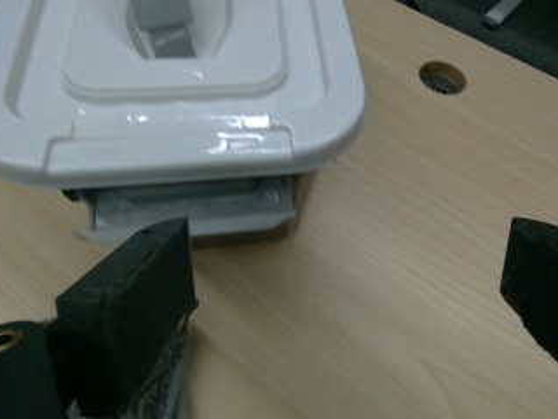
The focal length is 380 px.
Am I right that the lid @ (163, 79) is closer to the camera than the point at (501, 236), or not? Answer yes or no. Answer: yes
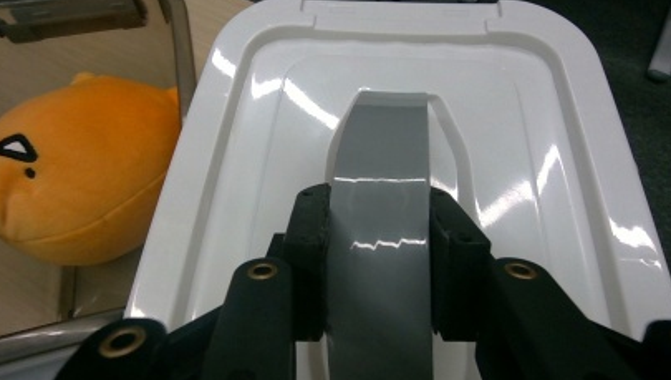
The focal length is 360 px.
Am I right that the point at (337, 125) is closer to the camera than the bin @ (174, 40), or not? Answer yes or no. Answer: yes
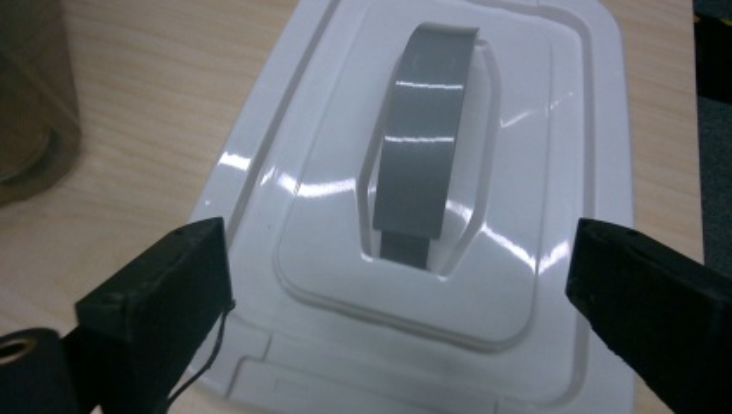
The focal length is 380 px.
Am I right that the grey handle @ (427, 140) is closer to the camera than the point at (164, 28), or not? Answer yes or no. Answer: yes
